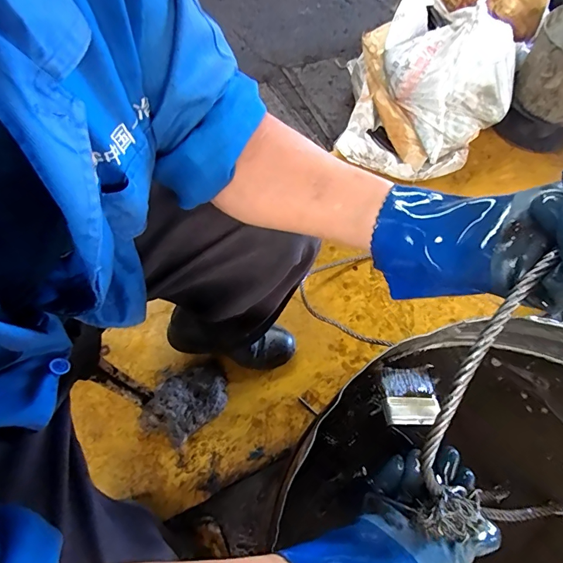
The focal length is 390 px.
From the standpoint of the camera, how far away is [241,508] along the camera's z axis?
2.419 feet

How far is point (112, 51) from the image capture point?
0.26 metres

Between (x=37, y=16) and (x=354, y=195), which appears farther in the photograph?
(x=354, y=195)

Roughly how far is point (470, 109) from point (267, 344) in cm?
86.8

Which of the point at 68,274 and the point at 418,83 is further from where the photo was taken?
the point at 418,83

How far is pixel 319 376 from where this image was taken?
2.869 ft

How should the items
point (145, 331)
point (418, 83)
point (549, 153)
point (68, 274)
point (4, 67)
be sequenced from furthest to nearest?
point (549, 153) > point (418, 83) > point (145, 331) > point (68, 274) > point (4, 67)

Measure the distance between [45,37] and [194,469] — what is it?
2.554ft

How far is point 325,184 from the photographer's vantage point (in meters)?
0.35

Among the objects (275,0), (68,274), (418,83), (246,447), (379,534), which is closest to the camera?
(379,534)

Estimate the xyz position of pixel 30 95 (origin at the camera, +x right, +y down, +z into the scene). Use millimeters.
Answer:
(-123, -91, 192)

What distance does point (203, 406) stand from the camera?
81.8 cm

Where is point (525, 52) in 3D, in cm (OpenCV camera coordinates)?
(72.3, -67.8, 116.9)

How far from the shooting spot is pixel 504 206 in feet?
1.02

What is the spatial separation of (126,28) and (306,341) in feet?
2.44

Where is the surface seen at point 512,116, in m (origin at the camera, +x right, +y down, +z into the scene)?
(0.717, -0.512, 1.225)

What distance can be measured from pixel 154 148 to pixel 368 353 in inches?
27.70

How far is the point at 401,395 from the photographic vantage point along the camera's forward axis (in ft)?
1.54

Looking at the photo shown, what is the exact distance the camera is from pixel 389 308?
94.8 centimetres

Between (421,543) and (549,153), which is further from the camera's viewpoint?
(549,153)

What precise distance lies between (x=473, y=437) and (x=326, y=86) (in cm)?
117.6

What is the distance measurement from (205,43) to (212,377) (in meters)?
0.67

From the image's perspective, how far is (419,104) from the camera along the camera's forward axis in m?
1.08
